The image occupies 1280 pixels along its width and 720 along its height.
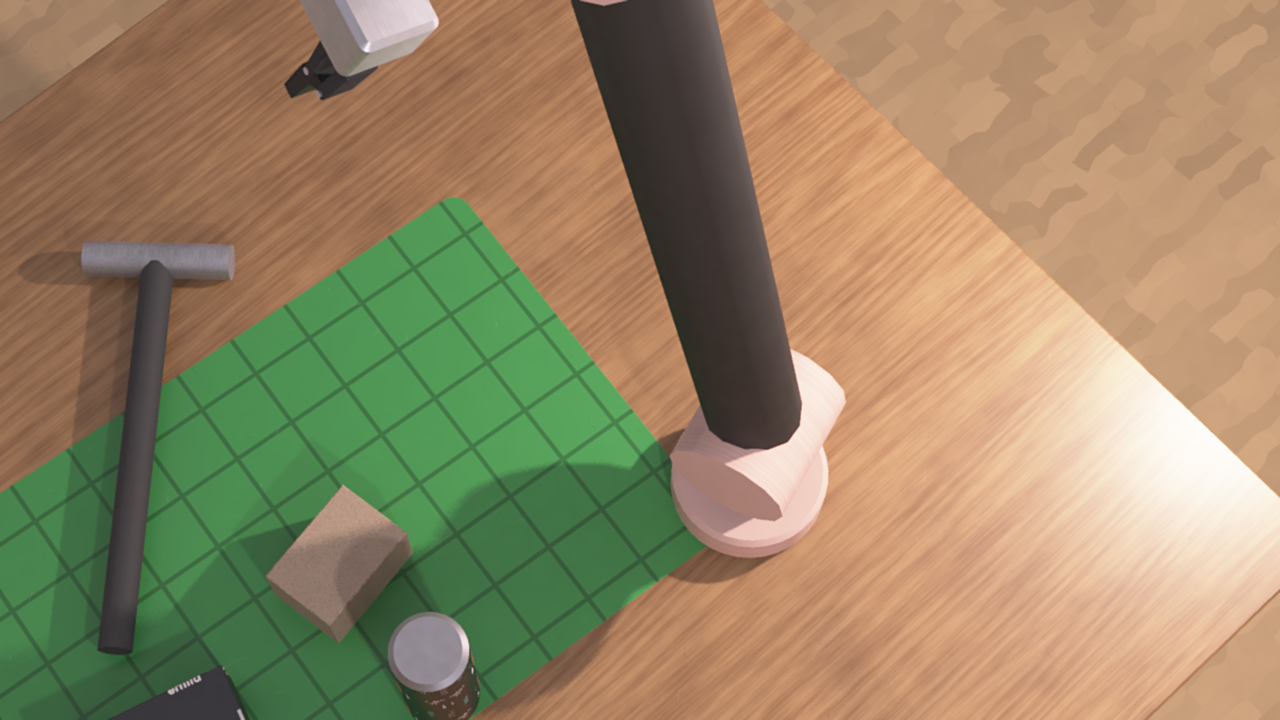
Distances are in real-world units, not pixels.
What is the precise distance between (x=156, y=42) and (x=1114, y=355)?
2.582 feet

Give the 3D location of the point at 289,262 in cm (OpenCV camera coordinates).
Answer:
(-26.7, -7.4, 164.1)

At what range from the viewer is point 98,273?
1618 mm

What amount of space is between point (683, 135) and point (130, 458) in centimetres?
64.4

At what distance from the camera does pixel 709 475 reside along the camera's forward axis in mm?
1449

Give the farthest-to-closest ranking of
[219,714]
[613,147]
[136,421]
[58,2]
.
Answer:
[58,2]
[613,147]
[136,421]
[219,714]

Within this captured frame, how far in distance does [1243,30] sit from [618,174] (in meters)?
1.281

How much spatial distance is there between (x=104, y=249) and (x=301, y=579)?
31.1cm

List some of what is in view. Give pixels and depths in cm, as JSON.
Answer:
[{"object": "can", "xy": [434, 668], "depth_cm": 139.3}, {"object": "box", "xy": [340, 563], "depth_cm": 150.1}]

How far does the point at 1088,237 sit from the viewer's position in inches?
100.81

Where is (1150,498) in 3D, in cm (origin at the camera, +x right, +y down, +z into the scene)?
(37.5, 10.2, 158.2)

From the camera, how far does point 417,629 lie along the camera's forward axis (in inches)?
55.19

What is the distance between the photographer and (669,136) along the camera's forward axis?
107.7 cm

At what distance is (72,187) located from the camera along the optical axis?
5.450 ft

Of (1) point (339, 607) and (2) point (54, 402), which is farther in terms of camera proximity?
(2) point (54, 402)

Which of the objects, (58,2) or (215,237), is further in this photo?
(58,2)

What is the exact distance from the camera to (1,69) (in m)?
2.622

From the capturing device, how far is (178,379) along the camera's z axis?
1.605 meters
